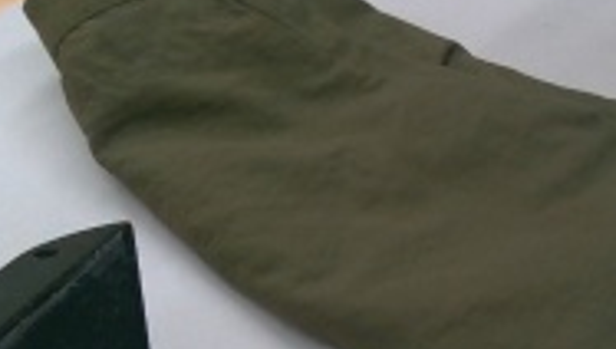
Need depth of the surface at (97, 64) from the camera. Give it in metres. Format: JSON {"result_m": 0.301}
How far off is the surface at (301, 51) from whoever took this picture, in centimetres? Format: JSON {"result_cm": 31.7}
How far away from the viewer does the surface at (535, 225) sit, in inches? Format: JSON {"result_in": 9.9}
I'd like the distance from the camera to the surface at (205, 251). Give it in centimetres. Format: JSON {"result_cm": 26.4}
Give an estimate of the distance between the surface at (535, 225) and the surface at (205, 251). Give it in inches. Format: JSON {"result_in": 4.7}
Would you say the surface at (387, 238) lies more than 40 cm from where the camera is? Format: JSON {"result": false}
